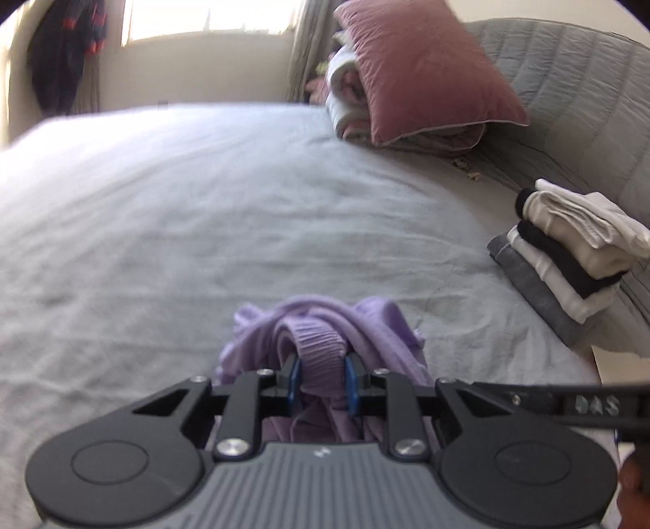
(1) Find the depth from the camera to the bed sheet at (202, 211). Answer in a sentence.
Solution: The distance between the camera and the bed sheet at (202, 211) comes out to 41.1 cm.
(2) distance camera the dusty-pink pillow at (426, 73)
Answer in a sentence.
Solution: The camera is separated from the dusty-pink pillow at (426, 73) by 56.7 cm.
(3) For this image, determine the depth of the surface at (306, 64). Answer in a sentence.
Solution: The z-distance from the camera to the surface at (306, 64) is 178.6 cm.
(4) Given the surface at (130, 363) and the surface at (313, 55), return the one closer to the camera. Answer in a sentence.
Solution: Of the surface at (130, 363) and the surface at (313, 55), nearest the camera position is the surface at (130, 363).
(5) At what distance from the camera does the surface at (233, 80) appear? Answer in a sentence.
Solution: The z-distance from the camera to the surface at (233, 80) is 187.7 cm.
